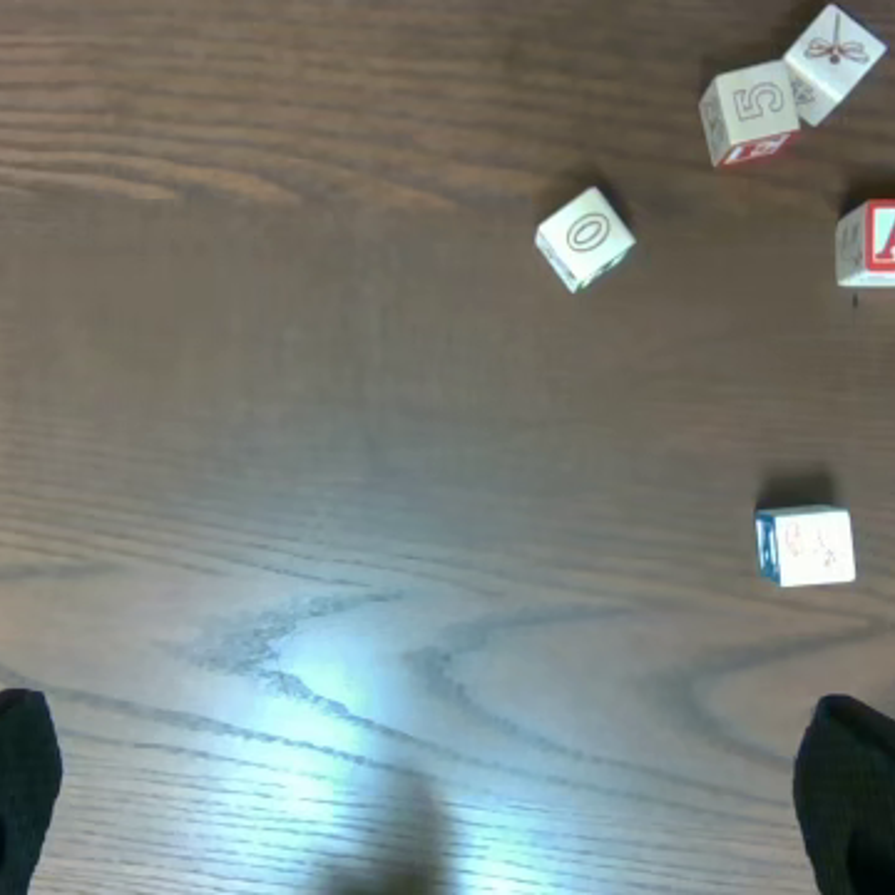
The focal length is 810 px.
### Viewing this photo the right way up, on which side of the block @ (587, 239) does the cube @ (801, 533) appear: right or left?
right

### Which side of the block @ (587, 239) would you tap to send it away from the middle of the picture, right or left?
left

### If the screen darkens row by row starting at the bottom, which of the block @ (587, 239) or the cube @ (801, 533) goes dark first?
the cube

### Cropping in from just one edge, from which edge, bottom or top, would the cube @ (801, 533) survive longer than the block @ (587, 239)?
top

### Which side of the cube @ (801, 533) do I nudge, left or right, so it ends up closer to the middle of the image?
right

